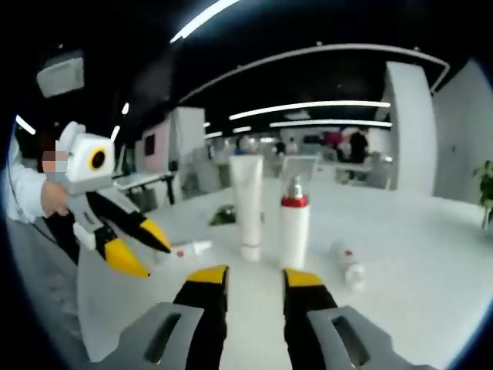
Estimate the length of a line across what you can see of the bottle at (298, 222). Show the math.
Physical span ≈ 3.9 cm
Edges: (281, 222), (308, 222)
Apparent span = 308 - 281 = 27 px
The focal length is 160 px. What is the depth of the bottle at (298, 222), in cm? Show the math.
Depth = focal length · physical span / apparent span = 160 · 3.9 / 27 = 23.1 cm
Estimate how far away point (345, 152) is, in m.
2.934
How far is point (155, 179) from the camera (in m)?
0.615
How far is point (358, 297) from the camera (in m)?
0.167
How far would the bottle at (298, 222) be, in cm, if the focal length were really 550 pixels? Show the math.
Depth = focal length · physical span / apparent span = 550 · 3.9 / 27 = 79.4 cm
